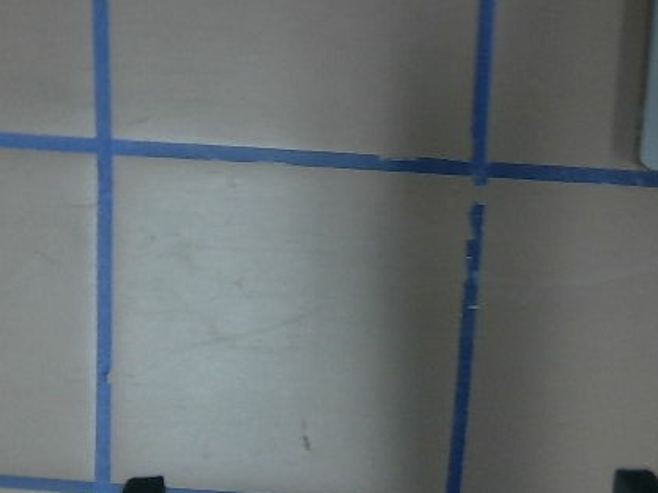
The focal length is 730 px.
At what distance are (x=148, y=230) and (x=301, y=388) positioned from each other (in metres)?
0.147

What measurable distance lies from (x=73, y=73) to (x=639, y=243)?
15.00 inches

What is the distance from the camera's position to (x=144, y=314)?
49.0 centimetres

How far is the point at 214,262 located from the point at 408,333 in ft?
0.451

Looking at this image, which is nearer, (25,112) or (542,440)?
(25,112)

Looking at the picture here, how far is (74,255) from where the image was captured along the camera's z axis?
482mm

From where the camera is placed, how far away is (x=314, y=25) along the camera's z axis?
0.452 meters

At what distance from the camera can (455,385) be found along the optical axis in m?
0.499

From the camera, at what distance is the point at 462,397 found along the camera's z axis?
500 millimetres

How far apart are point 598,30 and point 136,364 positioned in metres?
0.370

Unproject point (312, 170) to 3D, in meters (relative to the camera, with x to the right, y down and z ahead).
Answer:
(-0.011, -0.049, 0.470)

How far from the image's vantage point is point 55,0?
44.9 centimetres

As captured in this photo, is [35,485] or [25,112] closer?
[25,112]

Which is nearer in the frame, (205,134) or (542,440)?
(205,134)

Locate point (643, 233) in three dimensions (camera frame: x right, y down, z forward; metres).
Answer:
(0.205, -0.008, 0.477)

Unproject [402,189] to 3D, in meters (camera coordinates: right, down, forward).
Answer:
(0.047, -0.037, 0.472)

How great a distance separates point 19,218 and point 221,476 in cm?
22.2

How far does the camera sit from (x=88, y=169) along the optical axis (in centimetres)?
47.0

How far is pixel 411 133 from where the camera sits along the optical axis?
465 mm

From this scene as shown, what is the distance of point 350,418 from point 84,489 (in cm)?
19.3

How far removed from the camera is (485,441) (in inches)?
19.94
